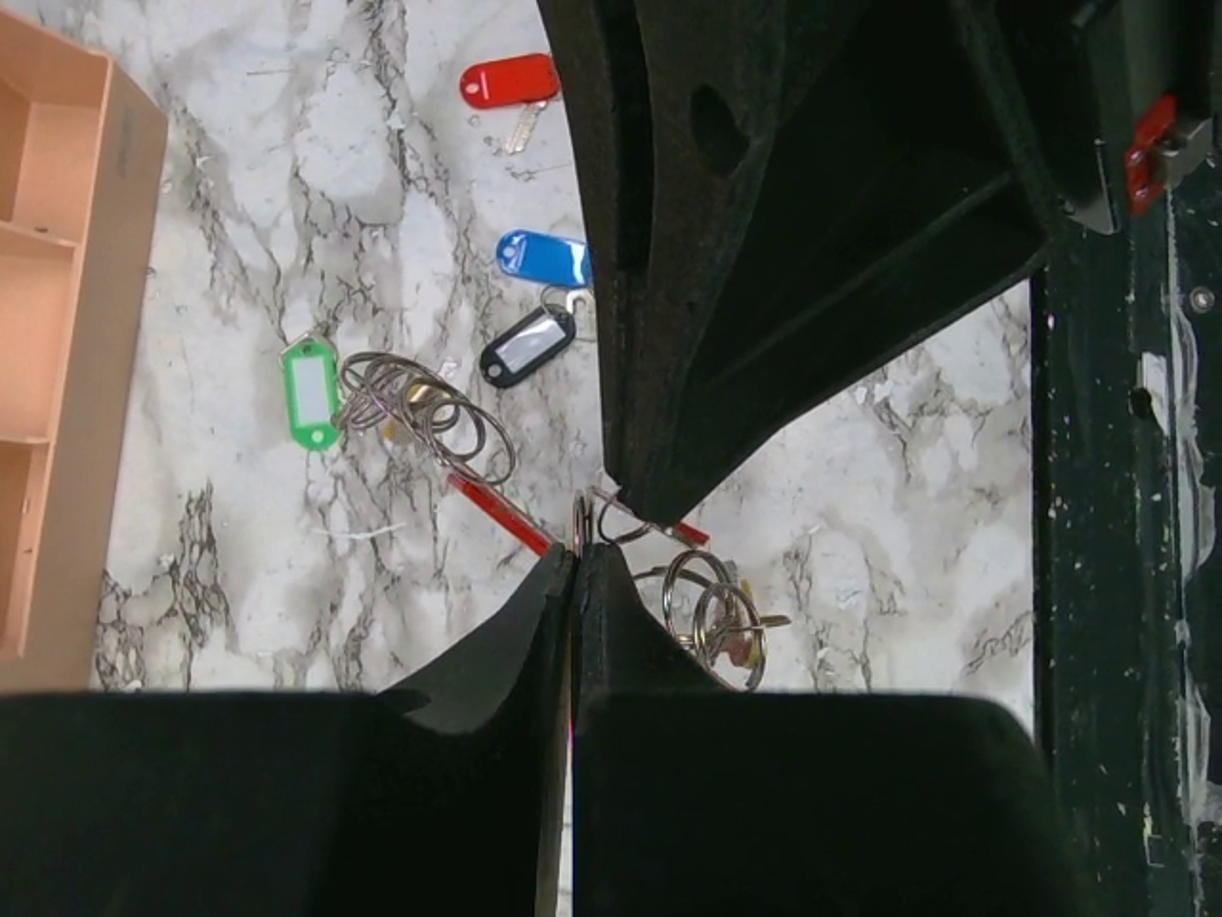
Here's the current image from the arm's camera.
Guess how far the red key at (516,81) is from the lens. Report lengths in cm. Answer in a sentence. The depth of the red key at (516,81) is 35 centimetres.
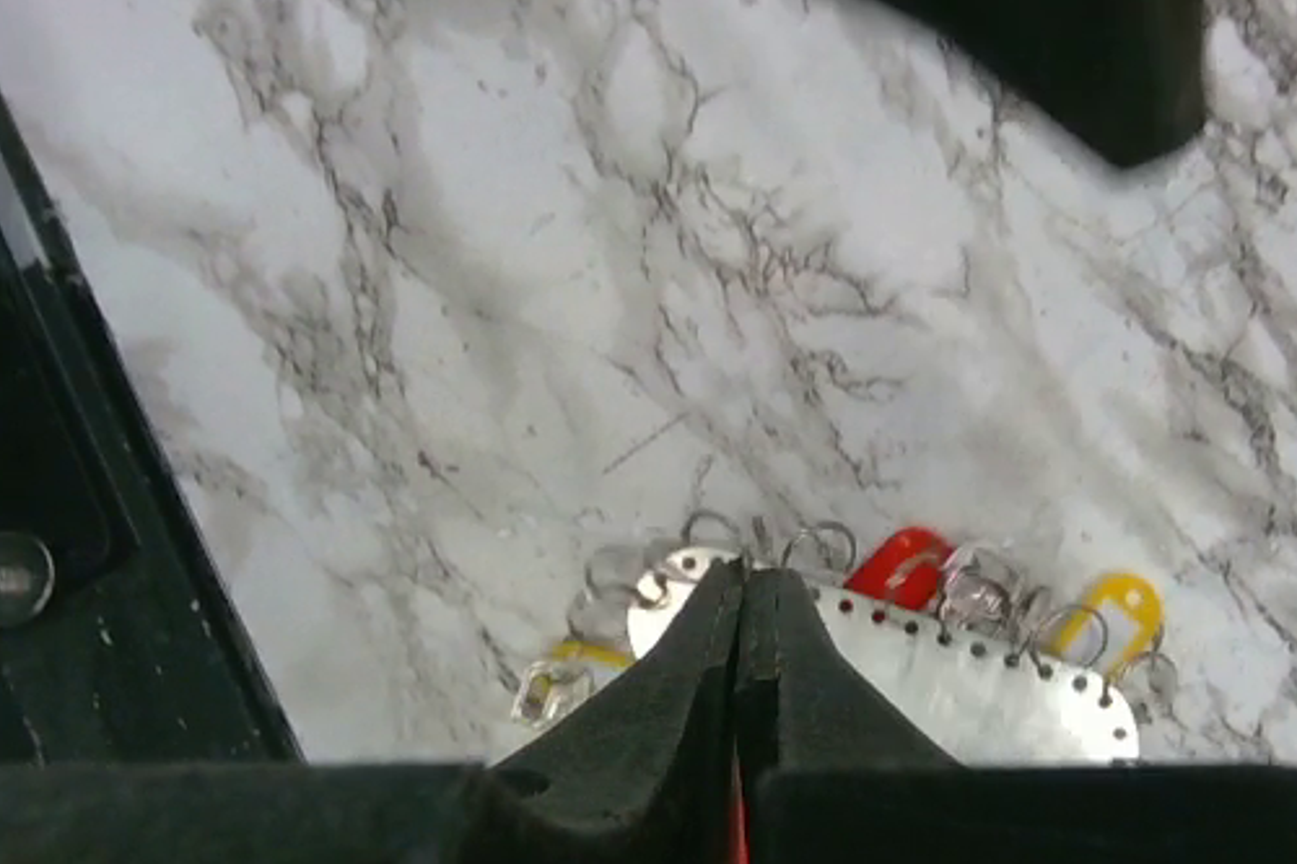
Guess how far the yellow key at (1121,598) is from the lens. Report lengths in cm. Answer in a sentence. The depth of the yellow key at (1121,598) is 31 centimetres.
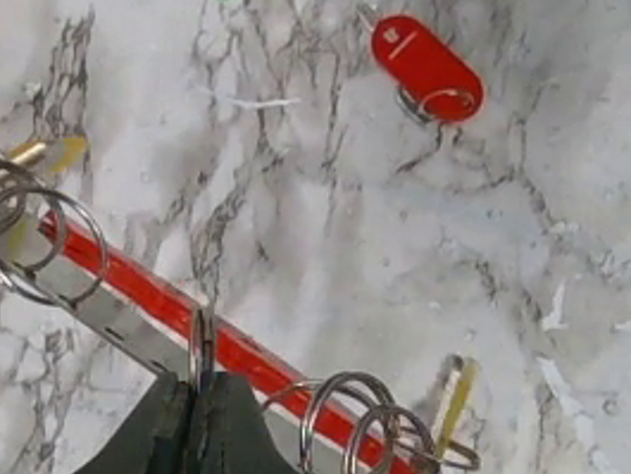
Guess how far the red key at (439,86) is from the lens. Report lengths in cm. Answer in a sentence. The depth of the red key at (439,86) is 34 centimetres.
